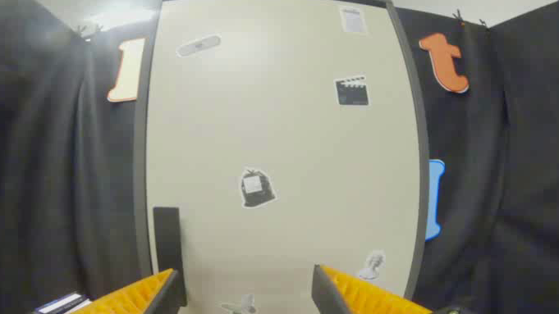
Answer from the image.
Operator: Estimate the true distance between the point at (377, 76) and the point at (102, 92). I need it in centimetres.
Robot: It's about 92.4cm.
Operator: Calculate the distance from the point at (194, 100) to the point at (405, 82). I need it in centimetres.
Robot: Somewhere around 24.5cm.
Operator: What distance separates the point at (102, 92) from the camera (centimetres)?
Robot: It's about 79.9cm away.
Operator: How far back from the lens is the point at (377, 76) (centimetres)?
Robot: That's 28.7cm.
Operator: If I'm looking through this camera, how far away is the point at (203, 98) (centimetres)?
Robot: Depth: 26.5cm.
